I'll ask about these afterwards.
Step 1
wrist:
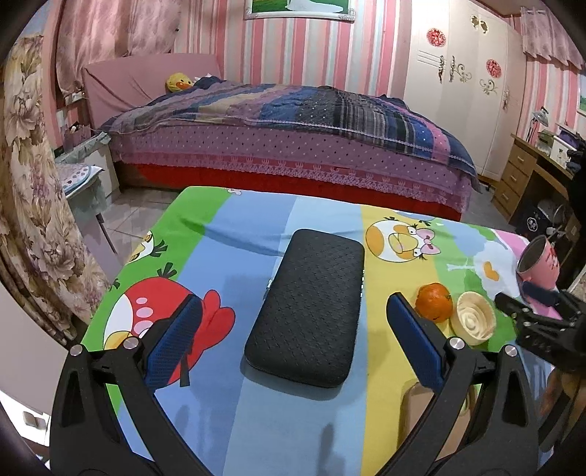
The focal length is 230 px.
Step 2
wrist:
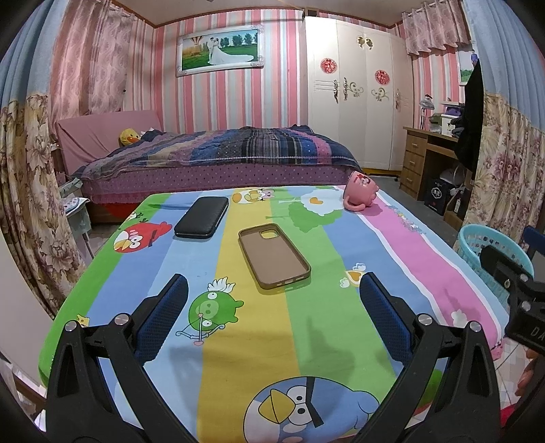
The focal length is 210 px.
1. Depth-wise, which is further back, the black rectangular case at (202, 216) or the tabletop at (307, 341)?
black rectangular case
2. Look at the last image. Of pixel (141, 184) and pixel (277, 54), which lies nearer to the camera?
pixel (141, 184)
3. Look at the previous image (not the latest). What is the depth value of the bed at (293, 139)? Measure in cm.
88.2
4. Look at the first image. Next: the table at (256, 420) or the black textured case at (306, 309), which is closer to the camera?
table
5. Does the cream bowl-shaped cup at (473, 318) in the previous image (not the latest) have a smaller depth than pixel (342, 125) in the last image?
yes
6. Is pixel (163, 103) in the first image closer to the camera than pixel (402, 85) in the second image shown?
yes
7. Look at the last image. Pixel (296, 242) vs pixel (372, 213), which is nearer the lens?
pixel (296, 242)
